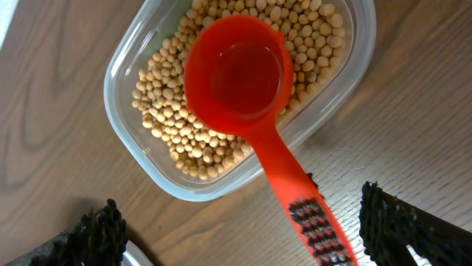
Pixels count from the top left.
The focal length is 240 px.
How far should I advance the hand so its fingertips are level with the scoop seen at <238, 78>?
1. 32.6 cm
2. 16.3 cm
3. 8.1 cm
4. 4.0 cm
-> 3.
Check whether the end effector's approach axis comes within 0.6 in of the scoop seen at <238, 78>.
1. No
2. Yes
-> 1.
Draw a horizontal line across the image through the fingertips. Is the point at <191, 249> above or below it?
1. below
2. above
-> 1.
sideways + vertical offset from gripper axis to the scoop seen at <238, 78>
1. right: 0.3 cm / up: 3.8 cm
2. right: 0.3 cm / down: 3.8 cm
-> 1.
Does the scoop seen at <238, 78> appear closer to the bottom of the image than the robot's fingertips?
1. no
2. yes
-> 1.
